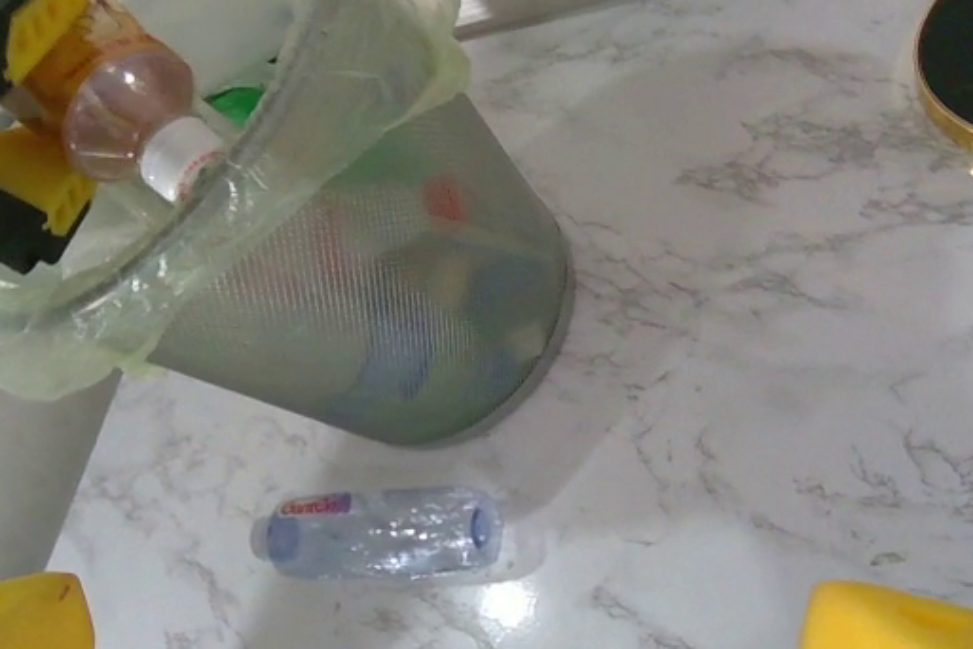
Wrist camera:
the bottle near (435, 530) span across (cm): 5.2
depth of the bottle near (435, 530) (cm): 44.6
